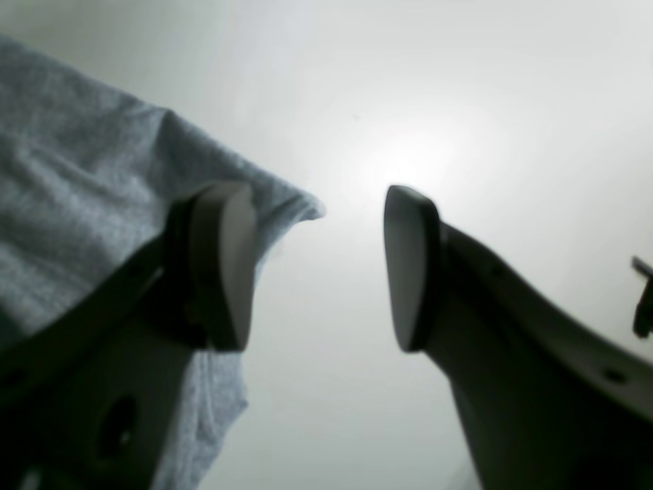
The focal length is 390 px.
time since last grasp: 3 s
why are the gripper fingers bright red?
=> they aren't red, the gripper fingers are black.
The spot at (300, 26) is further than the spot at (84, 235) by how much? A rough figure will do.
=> Roughly 7 cm farther from the camera.
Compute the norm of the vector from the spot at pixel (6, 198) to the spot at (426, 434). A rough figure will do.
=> Just about 31 cm.
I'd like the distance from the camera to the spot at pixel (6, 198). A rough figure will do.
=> Its depth is about 17 cm.
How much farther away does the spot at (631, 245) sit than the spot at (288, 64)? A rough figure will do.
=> Estimated 20 cm.
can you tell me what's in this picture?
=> a crumpled grey cloth lies on a pale surface, with two black gripper fingers in front of the camera and a small dark object at the right edge.
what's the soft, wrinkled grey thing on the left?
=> it's a piece of grey cloth.
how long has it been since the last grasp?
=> 3 seconds
